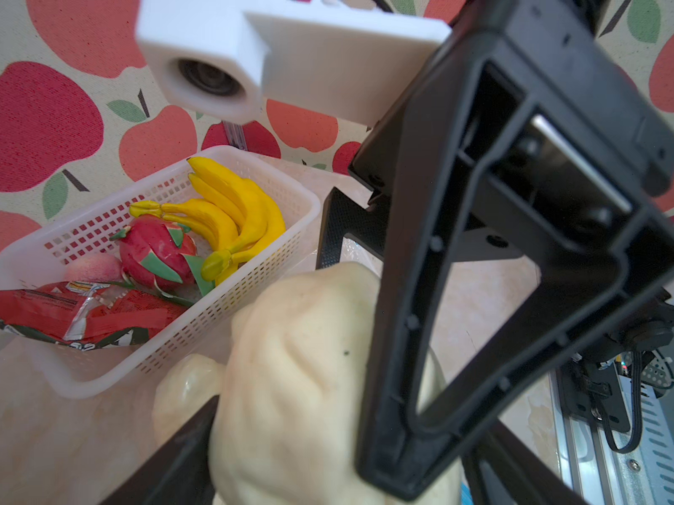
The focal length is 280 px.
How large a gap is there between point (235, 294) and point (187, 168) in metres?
0.260

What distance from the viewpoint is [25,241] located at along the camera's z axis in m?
0.376

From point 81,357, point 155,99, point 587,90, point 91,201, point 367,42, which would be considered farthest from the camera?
point 155,99

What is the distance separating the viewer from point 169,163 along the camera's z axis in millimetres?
617

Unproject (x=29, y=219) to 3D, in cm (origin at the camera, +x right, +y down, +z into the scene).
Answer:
(-45.1, -4.6, 42.7)

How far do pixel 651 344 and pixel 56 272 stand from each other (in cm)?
74.1

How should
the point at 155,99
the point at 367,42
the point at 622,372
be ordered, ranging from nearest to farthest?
the point at 367,42, the point at 622,372, the point at 155,99

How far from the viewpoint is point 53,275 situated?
1.322 feet

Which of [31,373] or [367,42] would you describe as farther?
[31,373]

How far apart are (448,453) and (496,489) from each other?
0.011 metres

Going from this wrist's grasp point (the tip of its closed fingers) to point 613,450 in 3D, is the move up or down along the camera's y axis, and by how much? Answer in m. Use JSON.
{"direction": "down", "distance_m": 0.162}

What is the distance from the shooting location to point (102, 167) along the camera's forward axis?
1.644 feet

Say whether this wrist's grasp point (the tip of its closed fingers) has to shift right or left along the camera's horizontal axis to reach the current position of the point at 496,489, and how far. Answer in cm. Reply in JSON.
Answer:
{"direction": "right", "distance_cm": 3.3}

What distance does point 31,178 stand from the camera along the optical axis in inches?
16.49

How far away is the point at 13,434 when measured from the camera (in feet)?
1.104

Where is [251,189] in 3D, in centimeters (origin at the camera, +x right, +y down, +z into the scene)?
(-13.6, -9.6, 45.8)

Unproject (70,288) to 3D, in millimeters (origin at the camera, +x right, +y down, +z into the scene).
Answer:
(-281, 35, 308)

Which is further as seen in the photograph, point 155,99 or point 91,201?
point 155,99

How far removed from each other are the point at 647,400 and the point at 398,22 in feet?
1.752

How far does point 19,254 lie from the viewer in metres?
0.369

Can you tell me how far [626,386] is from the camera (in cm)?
35.9

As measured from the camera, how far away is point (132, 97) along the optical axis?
20.39 inches

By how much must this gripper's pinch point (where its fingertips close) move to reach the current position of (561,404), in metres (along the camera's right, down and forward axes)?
(0.280, 0.131, 0.255)

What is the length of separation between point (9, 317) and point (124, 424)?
0.542 feet

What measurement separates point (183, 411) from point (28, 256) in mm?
298

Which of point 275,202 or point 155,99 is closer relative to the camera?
point 275,202

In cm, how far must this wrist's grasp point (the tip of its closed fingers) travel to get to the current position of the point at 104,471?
37.3
